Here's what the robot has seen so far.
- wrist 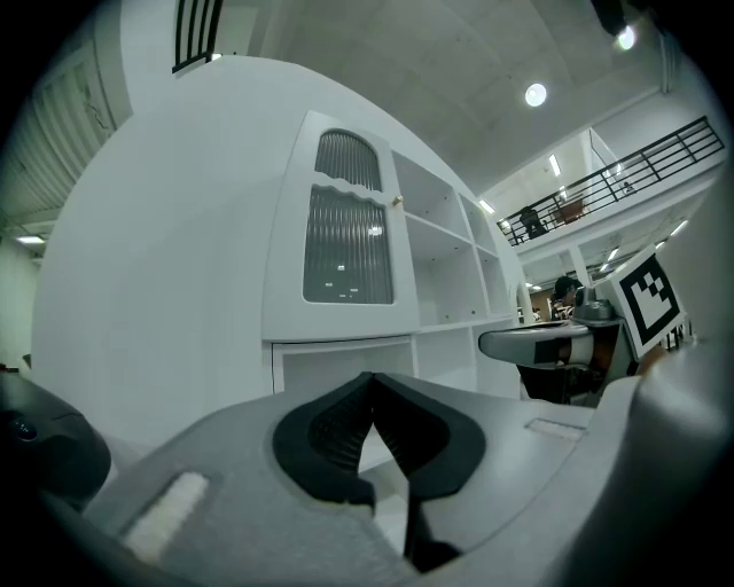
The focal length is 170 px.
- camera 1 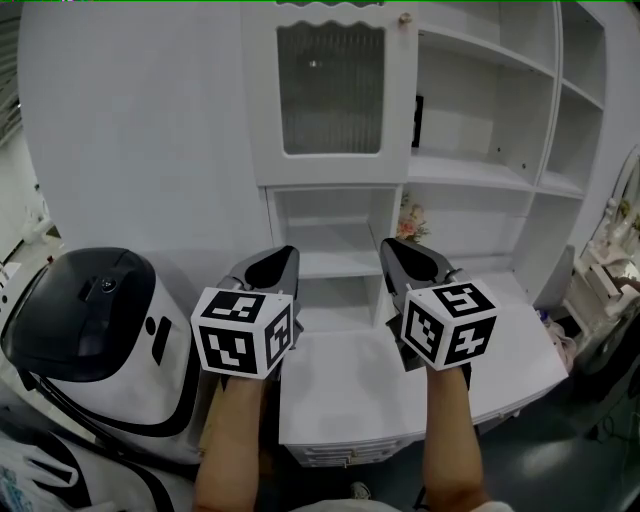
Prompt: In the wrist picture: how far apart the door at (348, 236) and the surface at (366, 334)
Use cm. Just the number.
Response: 19.0

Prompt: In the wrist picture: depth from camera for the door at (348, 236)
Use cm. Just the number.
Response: 33.2

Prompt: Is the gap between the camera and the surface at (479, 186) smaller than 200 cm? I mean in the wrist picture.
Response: no

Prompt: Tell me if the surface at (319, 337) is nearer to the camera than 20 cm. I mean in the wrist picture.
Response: no

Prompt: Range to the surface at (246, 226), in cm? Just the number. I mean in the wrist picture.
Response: 45.8

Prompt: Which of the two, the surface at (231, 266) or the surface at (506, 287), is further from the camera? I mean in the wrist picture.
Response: surface at (506, 287)

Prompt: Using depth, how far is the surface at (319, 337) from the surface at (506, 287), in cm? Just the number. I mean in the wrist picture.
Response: 90.3

